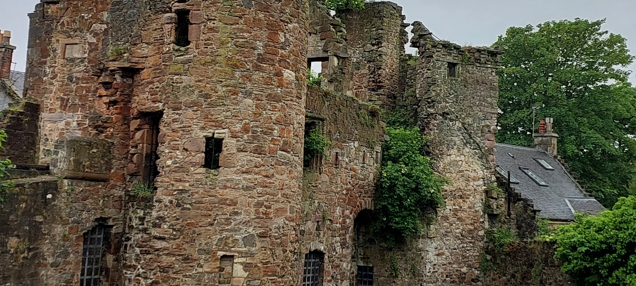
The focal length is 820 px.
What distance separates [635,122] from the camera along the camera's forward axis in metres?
40.9

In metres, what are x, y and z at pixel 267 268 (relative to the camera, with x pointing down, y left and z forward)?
(2.22, 0.88, 14.90)

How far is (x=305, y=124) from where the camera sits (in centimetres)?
1951

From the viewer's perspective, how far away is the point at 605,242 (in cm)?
1934

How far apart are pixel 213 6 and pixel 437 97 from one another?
12.0 m

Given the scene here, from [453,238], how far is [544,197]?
260 inches

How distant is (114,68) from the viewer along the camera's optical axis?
1625cm

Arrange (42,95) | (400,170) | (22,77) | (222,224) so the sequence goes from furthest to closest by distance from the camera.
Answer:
(22,77), (400,170), (42,95), (222,224)

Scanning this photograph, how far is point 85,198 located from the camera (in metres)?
15.7

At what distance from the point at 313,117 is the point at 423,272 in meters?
7.08

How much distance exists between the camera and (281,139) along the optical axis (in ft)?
50.5

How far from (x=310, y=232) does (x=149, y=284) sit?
6401 millimetres

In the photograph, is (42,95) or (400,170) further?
(400,170)

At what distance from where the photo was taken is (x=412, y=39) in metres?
26.8

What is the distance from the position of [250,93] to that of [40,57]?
5.81m

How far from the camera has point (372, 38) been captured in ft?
88.0

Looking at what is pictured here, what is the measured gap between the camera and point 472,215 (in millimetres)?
25510

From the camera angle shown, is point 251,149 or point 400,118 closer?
point 251,149

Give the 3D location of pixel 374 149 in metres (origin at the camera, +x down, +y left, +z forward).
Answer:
(0.17, -1.62, 23.60)

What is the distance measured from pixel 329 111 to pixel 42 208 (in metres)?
8.44

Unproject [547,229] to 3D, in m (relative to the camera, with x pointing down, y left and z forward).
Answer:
(2.70, -7.16, 25.58)

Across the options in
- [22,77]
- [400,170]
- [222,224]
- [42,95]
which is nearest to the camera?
[222,224]

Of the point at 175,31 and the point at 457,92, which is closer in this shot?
the point at 175,31
